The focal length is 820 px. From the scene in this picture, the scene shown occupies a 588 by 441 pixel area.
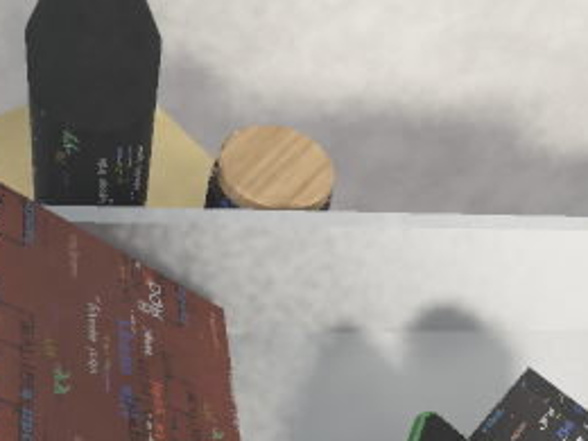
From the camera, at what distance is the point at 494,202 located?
1.26 m

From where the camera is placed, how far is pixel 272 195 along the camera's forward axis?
525 millimetres

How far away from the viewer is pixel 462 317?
24.20 inches

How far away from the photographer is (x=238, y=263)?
52.1 cm

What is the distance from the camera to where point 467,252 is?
0.55m

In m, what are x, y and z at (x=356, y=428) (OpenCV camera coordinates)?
(0.043, 0.143, 0.549)

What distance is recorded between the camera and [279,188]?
1.741ft

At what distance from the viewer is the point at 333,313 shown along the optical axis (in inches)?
22.91

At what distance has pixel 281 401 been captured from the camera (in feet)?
1.81

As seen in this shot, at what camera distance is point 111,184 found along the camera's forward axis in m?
0.51
